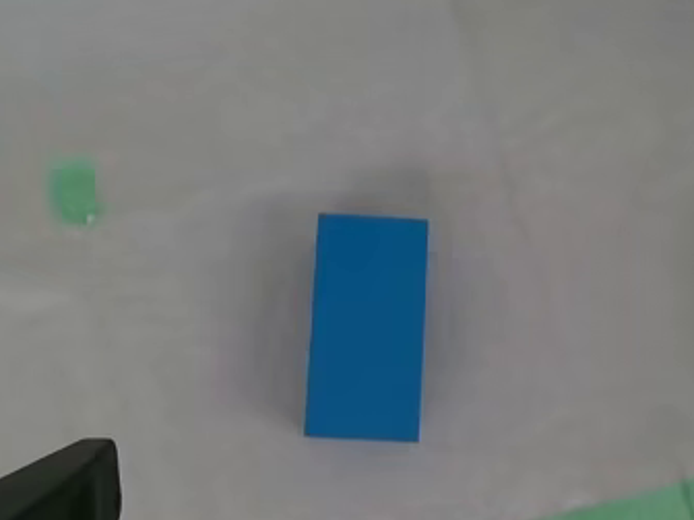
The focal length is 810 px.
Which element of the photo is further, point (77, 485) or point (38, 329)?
point (38, 329)

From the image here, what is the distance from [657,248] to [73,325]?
0.239 meters

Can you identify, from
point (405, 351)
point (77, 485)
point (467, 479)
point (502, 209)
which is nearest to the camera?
point (77, 485)

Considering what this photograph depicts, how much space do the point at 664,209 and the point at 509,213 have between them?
65mm

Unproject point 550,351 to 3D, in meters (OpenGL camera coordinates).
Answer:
(0.081, -0.037, -0.323)

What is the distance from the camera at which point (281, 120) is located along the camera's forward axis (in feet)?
1.123

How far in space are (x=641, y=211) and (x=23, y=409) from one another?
0.262 metres

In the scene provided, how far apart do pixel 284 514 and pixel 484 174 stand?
6.29 inches

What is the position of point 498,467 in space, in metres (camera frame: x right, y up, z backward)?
(0.060, -0.082, -0.312)

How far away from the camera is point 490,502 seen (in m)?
0.309

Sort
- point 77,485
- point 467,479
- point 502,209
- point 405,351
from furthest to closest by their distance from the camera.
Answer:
point 502,209, point 467,479, point 405,351, point 77,485

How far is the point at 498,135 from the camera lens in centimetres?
34.2

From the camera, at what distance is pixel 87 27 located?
349 mm

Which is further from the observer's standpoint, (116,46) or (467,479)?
(116,46)

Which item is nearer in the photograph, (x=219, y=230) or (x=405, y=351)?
(x=405, y=351)

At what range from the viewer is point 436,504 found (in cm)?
30.9

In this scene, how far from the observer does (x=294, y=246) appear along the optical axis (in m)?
0.331

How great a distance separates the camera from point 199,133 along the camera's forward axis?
34.1 cm

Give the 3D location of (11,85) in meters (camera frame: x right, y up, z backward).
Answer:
(-0.140, 0.072, -0.344)

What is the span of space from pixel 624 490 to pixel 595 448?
0.064ft

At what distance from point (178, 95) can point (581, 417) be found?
21.0 centimetres

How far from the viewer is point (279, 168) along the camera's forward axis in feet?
1.109

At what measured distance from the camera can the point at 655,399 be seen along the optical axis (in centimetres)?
32.0
